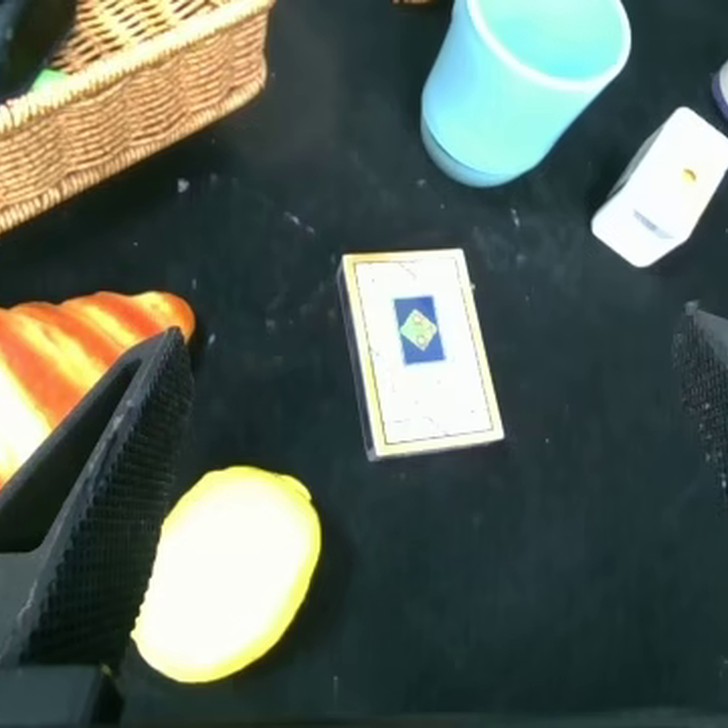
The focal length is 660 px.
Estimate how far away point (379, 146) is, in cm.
35.8
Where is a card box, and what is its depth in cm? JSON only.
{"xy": [421, 350], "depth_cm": 30.6}
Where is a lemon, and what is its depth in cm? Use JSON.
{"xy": [225, 571], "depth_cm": 22.1}
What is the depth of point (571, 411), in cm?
33.3
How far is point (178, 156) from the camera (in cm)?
32.6
